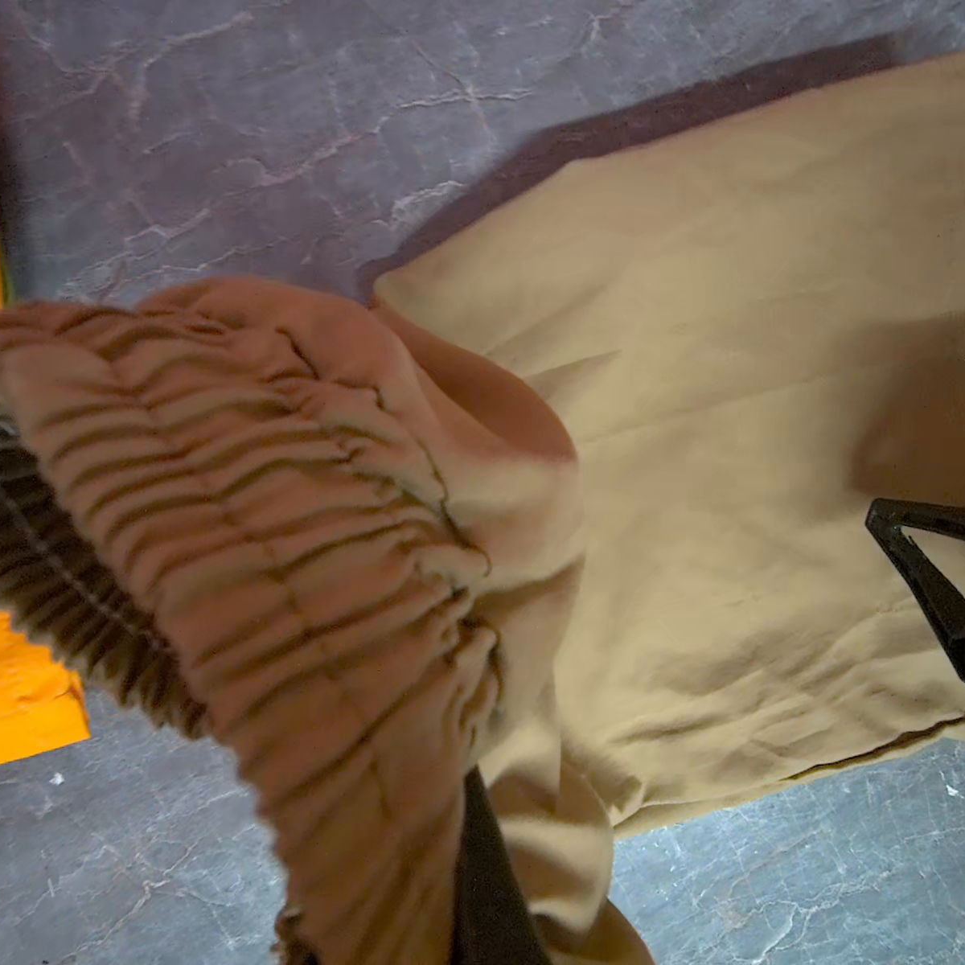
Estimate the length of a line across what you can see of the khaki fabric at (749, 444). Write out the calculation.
Physical size ≈ 31.2 cm
Endpoints: (669, 137), (835, 767)
Size in the image = √((835 - 669)² + (767 - 137)²) = 652 px
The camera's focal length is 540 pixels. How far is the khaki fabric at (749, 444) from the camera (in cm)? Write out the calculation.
Depth = focal length × physical size / size in the image = 540 × 31.2 / 652 = 25.8 cm
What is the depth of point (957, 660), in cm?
21.8
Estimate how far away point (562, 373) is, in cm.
26.5
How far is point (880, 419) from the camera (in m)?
0.28
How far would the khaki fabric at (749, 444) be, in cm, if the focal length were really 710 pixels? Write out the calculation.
Depth = focal length × physical size / size in the image = 710 × 31.2 / 652 = 34.0 cm
